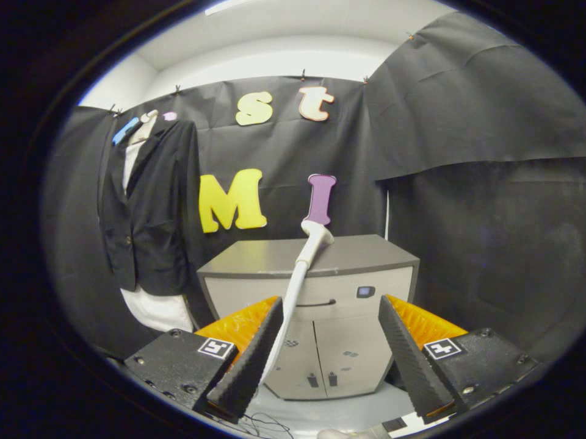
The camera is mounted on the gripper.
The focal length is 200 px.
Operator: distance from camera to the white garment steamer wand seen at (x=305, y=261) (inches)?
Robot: Around 15.4 in.
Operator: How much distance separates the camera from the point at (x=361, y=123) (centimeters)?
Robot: The camera is 87.5 cm from the point at (x=361, y=123).
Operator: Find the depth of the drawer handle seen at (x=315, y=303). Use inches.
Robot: Approximately 16.0 in.
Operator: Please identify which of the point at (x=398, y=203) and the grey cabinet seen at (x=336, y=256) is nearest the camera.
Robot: The grey cabinet seen at (x=336, y=256) sits closer.
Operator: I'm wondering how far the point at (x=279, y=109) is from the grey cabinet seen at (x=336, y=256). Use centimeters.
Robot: About 89.0 cm apart.
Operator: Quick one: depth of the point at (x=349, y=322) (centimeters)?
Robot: Around 40.9 cm.
